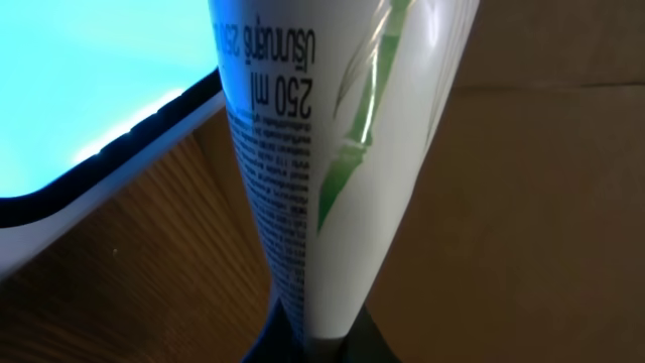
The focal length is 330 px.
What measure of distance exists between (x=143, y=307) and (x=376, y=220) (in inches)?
6.94

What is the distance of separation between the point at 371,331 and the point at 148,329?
17.3cm

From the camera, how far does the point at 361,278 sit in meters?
0.064

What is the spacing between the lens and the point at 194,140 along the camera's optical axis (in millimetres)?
219

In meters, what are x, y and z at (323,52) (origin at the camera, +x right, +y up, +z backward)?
(0.001, 0.019, -0.050)

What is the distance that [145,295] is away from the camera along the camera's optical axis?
18.5 cm

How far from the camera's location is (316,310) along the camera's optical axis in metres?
0.063

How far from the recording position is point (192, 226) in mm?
221

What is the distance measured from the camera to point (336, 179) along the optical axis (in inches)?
2.22

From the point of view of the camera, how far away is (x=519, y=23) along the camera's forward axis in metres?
0.154

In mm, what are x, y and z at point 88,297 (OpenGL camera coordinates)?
(-109, -55, -152)

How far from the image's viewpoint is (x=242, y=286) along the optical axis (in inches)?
11.32

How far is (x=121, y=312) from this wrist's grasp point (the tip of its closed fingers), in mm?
132

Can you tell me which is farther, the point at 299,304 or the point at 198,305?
the point at 198,305

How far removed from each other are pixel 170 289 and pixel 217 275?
5.0 centimetres

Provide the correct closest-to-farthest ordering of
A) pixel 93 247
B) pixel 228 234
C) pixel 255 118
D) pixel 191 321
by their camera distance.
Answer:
1. pixel 255 118
2. pixel 93 247
3. pixel 191 321
4. pixel 228 234

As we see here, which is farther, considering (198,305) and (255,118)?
(198,305)

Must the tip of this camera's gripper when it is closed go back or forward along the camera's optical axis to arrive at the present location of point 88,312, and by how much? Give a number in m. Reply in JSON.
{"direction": "forward", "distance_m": 0.057}

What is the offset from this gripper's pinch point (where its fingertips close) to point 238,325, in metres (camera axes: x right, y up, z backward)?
(-0.071, -0.092, -0.190)

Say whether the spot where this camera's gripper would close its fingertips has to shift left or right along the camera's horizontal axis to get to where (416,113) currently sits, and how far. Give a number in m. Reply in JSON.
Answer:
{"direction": "right", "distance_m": 0.018}

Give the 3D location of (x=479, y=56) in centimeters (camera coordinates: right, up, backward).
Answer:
(8.2, 6.3, -16.7)

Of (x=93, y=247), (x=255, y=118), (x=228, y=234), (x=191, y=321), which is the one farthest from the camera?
(x=228, y=234)

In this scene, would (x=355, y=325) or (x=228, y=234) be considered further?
(x=228, y=234)

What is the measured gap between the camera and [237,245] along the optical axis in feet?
0.911

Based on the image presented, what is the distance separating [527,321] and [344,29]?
0.340 meters

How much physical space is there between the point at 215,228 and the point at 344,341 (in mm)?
198

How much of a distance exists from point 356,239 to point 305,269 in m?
0.011
